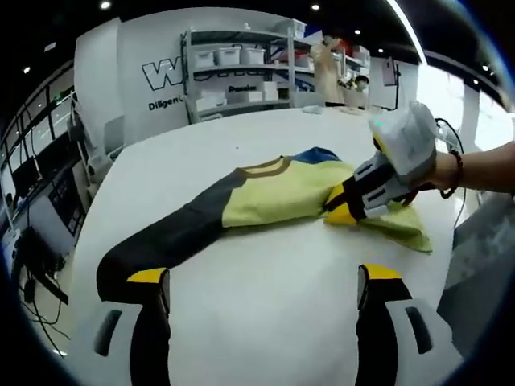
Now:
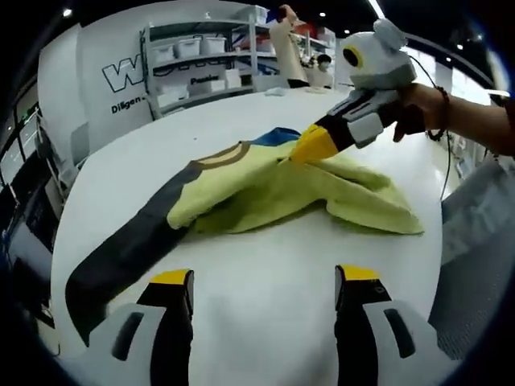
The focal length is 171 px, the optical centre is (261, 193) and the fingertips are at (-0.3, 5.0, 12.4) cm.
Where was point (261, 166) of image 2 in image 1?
[302, 181]
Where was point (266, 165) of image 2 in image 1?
[306, 181]
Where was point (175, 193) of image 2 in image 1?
[224, 195]
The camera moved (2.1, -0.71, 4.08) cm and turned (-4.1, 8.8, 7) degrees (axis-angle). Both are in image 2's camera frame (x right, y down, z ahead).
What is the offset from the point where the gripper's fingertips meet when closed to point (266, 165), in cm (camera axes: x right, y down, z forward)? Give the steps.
Match in image 1: (306, 181)
Lens distortion: too large to triangulate
Estimated depth ≈ 18.1 cm
Right of the camera = (x - centre x) * depth / focal length = (266 - 261) * 18.1 / 171 = 0.5 cm
Down from the camera = (y - centre y) * depth / focal length = (165 - 193) * 18.1 / 171 = -3.0 cm
From the fingertips = (right, down, depth) - fingertips = (0.5, -3.0, 18.1) - (-0.3, 5.0, 12.4) = (0.8, -8.0, 5.7) cm
Would the fingertips close on that exact spot? no
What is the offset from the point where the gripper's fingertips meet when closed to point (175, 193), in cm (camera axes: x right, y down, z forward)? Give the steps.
Match in image 1: (224, 195)
Lens distortion: too large to triangulate
Estimated depth ≈ 24.8 cm
Right of the camera ≈ -13.6 cm
Down from the camera ≈ 0.0 cm
From the fingertips = (right, down, depth) - fingertips = (-13.6, 0.0, 24.8) - (-0.3, 5.0, 12.4) = (-13.3, -5.0, 12.4) cm
Would the fingertips close on that exact spot? no
